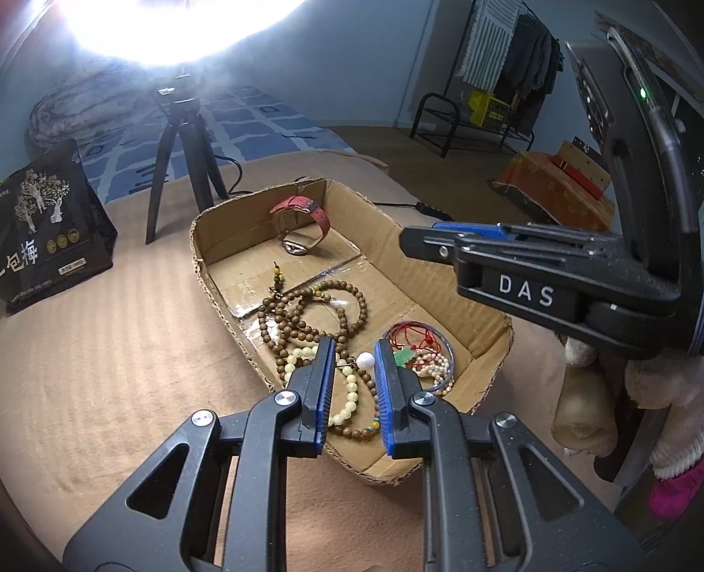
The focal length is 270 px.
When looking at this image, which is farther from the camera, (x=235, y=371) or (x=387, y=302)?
(x=387, y=302)

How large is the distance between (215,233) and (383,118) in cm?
197.6

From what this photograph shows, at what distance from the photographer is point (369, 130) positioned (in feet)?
5.652

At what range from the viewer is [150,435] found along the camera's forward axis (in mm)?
140

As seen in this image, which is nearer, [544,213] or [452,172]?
[544,213]

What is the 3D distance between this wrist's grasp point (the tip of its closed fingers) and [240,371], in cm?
12.1

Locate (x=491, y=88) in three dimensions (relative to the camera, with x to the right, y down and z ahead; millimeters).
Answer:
(1048, -1426, 1478)

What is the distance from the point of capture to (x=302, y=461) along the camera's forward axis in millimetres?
161

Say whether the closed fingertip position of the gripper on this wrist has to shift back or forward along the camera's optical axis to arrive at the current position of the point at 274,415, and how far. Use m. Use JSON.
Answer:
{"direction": "back", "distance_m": 0.061}

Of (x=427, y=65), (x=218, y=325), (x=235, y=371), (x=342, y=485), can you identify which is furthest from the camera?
(x=427, y=65)

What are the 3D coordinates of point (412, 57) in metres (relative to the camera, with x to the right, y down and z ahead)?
(0.438, -1.604, 1.458)

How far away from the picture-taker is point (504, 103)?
160.0 centimetres

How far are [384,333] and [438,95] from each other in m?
1.780

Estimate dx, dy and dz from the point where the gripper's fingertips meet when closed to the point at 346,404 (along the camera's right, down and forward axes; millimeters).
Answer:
(-5, 59, 56)

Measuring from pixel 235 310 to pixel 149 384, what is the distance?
0.107m

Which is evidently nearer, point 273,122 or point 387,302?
point 387,302

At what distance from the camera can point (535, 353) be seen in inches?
10.44

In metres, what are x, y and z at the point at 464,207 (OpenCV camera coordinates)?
(0.531, -0.333, 1.182)

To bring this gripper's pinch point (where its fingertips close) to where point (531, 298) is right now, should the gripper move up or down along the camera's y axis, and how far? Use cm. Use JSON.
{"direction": "up", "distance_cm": 2.8}

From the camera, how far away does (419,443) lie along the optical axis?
6.7 cm

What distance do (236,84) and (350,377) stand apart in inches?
60.12

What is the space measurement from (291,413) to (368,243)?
24.1 centimetres

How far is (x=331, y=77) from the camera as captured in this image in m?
1.374

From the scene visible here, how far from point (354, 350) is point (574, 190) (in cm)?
156.1

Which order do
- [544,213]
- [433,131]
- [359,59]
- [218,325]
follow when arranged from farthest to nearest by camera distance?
[433,131]
[359,59]
[544,213]
[218,325]

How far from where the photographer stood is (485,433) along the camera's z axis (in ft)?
0.217

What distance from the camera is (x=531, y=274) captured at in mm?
67
